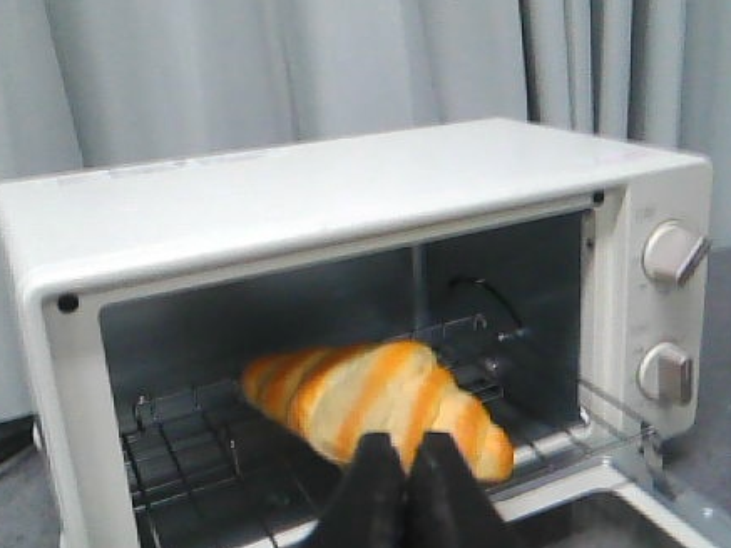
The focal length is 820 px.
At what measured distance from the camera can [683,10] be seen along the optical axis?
31.00 inches

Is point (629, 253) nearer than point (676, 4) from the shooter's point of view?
Yes

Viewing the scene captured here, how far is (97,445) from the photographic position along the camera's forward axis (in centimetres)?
35.2

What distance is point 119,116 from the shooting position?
2.083 ft

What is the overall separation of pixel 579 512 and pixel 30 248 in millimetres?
322

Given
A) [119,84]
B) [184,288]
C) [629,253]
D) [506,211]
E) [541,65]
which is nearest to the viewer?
[184,288]

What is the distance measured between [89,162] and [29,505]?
0.829ft

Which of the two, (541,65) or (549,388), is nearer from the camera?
(549,388)

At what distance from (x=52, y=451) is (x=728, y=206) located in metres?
0.80

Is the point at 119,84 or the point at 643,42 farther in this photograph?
the point at 643,42

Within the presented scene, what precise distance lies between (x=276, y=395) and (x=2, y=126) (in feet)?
0.98

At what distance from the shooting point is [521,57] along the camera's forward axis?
727 mm

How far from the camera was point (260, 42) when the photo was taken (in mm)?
662

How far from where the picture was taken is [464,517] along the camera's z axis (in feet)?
0.29

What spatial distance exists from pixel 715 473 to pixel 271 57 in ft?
1.47

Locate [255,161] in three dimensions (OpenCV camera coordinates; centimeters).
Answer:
(-6.8, -7.0, 51.0)

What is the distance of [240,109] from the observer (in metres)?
0.66

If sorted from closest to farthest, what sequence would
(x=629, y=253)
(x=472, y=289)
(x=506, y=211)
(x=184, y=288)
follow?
1. (x=184, y=288)
2. (x=506, y=211)
3. (x=629, y=253)
4. (x=472, y=289)

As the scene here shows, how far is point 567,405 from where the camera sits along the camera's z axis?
0.50m

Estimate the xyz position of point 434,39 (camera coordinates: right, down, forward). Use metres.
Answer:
(0.059, -0.201, 0.701)

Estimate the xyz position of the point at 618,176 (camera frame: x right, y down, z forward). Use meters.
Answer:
(0.130, -0.050, 0.418)

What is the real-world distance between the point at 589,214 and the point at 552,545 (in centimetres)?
18.3

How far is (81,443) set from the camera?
34.7 cm
